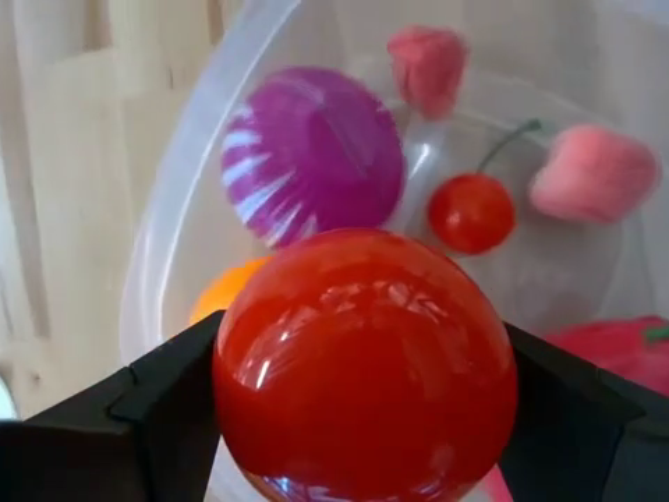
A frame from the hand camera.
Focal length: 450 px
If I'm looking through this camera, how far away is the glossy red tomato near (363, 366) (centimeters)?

6.8 cm

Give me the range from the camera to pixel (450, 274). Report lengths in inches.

3.0 in

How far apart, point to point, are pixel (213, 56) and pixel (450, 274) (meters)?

0.133 m

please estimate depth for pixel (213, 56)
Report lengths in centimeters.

16.5 cm

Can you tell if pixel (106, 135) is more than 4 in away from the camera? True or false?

true

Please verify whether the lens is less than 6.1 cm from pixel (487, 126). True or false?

false

